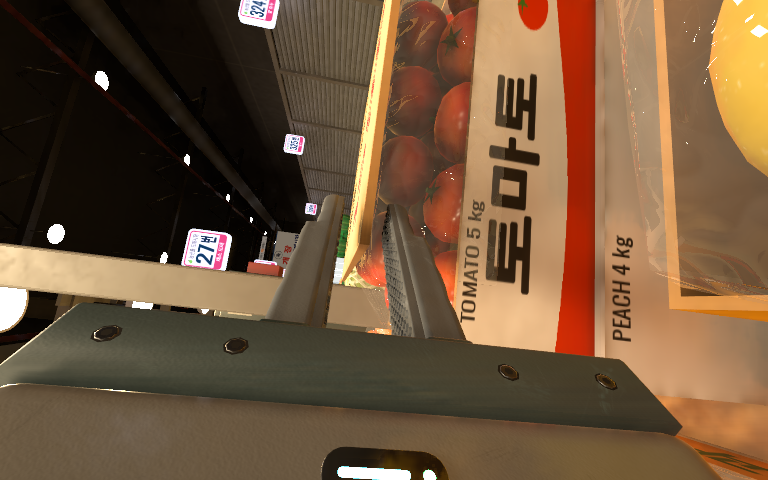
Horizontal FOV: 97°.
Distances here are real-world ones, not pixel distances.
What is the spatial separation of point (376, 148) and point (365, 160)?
0.235ft

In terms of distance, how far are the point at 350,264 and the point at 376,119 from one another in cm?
13.2

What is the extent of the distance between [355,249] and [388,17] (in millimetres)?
145

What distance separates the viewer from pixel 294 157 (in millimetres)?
20694

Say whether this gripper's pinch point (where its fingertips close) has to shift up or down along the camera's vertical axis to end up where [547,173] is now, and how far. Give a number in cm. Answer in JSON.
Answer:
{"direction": "up", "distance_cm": 4.0}

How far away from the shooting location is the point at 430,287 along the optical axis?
0.123 meters

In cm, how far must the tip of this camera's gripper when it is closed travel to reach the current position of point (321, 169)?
1231.1

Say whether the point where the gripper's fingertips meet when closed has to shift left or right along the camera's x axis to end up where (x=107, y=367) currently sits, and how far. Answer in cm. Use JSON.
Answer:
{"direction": "left", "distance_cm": 3.6}

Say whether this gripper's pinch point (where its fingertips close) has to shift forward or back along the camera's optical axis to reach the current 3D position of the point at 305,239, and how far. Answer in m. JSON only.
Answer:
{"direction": "back", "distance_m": 0.068}

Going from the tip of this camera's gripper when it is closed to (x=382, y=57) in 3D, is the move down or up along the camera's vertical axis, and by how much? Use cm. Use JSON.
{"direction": "up", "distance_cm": 10.2}

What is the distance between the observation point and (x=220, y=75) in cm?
1341.7

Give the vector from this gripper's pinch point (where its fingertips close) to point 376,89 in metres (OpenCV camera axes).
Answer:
(0.007, -0.092, 0.030)

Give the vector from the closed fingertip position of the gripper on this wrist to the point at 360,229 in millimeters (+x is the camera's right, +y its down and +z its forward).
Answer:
(0, 8, -24)

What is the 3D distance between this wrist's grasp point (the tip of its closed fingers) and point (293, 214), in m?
37.022

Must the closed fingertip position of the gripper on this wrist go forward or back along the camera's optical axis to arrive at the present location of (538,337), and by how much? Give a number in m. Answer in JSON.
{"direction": "forward", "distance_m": 0.041}

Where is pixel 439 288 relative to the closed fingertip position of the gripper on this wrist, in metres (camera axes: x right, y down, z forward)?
(0.033, 0.031, -0.084)

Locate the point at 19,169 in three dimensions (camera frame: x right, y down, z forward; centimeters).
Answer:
(-858.5, -166.1, 799.2)

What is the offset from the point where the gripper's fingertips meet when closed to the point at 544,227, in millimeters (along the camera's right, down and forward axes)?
(137, 4, 56)

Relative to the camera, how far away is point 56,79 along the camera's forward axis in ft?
28.282

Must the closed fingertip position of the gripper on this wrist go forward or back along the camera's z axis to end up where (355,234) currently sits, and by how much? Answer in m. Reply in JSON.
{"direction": "forward", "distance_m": 0.038}
